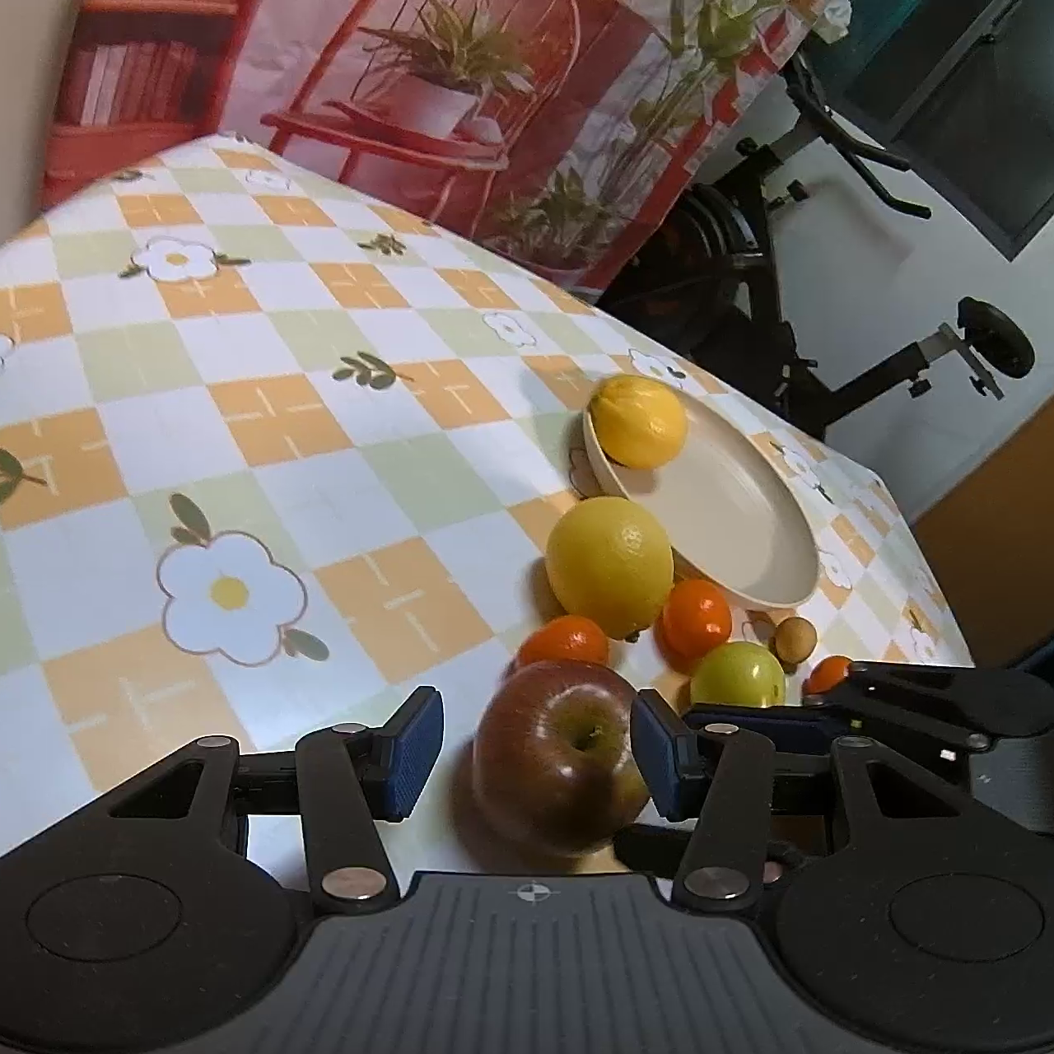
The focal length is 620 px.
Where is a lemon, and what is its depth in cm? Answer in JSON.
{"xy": [641, 420], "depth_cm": 34.3}
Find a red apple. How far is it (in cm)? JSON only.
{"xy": [561, 757], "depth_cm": 16.1}
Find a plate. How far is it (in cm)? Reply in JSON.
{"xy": [745, 527], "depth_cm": 41.7}
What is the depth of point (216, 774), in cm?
8.2
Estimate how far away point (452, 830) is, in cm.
19.5
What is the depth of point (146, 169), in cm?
33.3
